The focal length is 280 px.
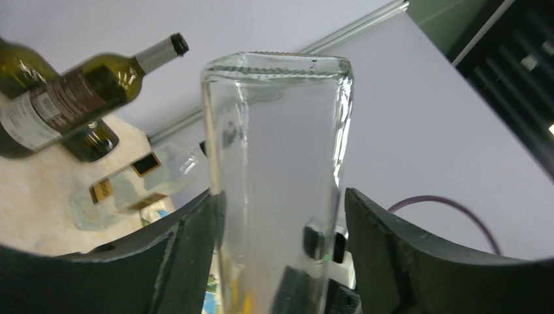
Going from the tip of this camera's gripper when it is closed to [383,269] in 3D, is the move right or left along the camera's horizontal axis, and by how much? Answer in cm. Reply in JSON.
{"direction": "right", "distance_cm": 3.2}

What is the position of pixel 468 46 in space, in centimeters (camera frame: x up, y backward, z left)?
(76.4, -192.3, -129.0)

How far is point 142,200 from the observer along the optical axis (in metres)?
0.448

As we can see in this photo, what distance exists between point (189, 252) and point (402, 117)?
2.746 ft

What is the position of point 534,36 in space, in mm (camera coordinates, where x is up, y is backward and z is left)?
(685, -1587, -1437)

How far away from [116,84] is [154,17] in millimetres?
270

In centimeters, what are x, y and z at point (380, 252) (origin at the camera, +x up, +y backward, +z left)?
(-3.1, -9.2, -3.2)

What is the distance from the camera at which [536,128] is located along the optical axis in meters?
1.749

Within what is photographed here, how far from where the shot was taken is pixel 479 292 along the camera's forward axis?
0.051 metres

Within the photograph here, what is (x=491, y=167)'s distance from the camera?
2.473ft

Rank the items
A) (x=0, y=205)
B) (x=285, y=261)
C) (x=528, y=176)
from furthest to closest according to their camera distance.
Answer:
(x=528, y=176) > (x=0, y=205) > (x=285, y=261)

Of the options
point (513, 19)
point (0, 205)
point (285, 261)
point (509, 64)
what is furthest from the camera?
point (509, 64)

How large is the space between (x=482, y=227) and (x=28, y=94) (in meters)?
0.969

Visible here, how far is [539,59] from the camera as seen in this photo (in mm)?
1605

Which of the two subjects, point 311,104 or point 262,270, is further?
point 262,270

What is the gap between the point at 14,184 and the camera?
0.380 metres

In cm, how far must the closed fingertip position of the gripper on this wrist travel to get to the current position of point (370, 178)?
70.4

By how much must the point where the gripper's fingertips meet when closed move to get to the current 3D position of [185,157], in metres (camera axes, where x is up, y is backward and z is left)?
(0.018, -0.298, 0.152)

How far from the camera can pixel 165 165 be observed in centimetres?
44.0

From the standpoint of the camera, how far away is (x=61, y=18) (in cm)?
48.9

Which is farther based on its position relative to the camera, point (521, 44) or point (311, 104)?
point (521, 44)

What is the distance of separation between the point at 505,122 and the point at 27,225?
239.2 centimetres

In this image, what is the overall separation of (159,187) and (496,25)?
2.178 meters

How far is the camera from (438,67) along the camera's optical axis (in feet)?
2.745

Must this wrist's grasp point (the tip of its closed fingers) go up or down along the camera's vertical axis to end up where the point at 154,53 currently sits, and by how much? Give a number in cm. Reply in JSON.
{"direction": "up", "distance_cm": 16.1}

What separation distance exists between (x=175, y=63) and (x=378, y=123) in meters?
0.584
